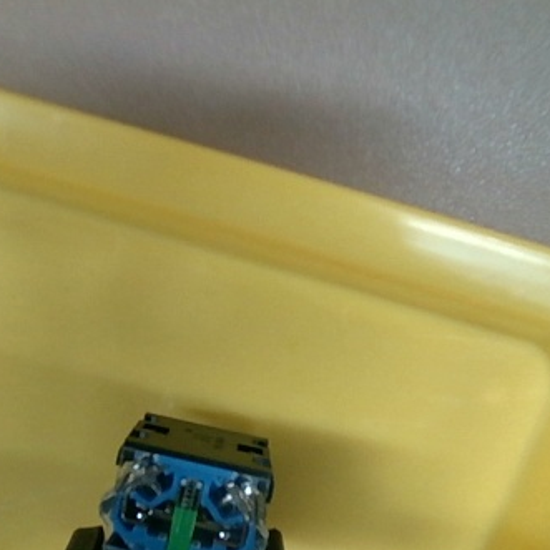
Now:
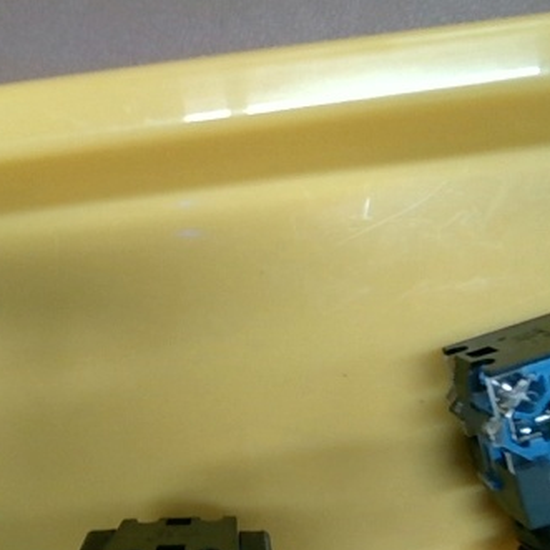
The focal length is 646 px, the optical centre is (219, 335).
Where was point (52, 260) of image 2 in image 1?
out of view
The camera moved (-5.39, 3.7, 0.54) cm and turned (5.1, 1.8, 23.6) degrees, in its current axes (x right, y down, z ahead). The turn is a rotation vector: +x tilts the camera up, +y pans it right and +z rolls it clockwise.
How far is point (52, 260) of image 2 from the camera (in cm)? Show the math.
In image 1: out of view, so can't triangulate
Depth ≈ 15.8 cm
